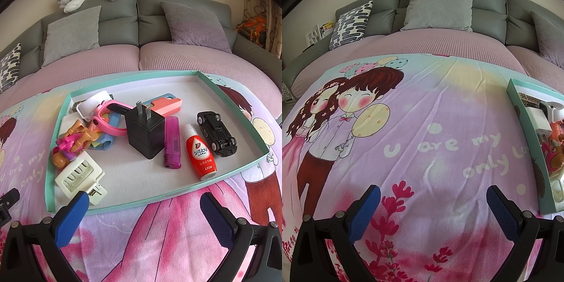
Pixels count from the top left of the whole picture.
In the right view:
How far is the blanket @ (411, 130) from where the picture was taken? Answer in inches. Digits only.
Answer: 6.8
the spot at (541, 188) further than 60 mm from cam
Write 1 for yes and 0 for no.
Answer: 1
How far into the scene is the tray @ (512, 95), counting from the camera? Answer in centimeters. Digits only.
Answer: 18.4
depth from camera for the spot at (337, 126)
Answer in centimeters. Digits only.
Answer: 19.4
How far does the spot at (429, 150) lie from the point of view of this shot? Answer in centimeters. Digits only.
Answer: 15.6
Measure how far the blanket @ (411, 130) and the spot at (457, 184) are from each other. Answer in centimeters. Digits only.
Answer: 8.9
